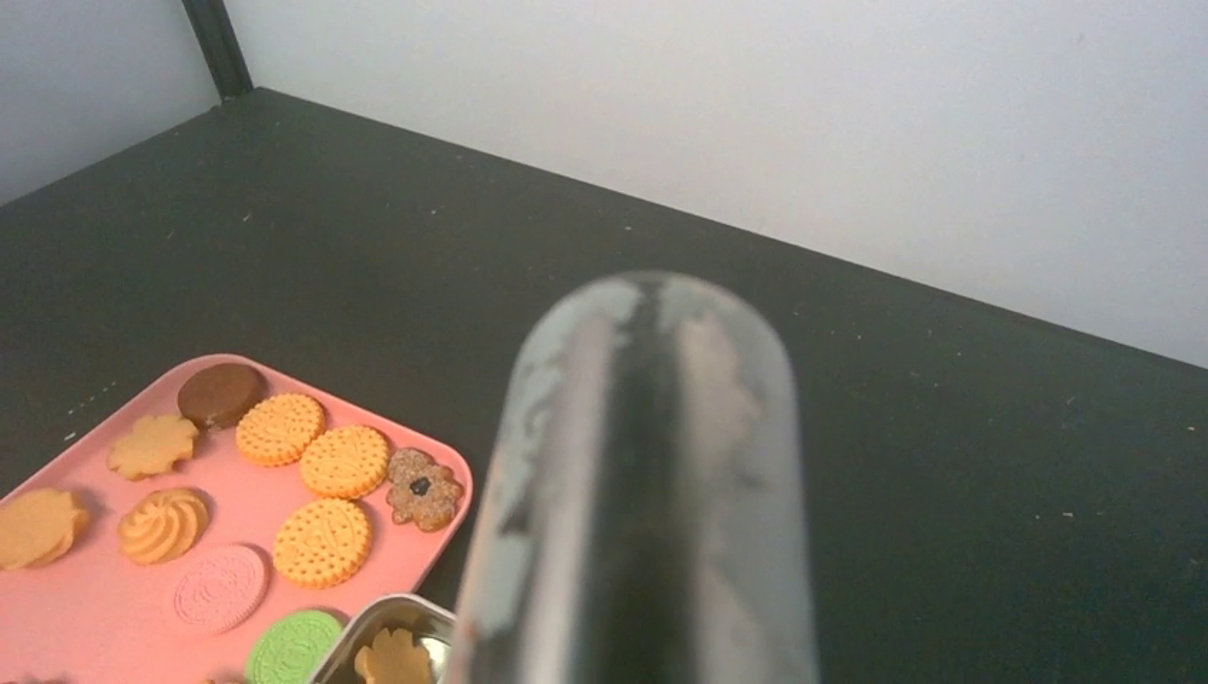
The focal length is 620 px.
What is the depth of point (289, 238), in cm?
50.4
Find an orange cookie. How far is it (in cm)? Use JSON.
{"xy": [282, 423], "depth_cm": 35.8}
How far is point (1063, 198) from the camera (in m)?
0.43
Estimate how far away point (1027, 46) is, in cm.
38.5
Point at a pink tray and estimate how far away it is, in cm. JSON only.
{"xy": [86, 634], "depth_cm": 28.4}
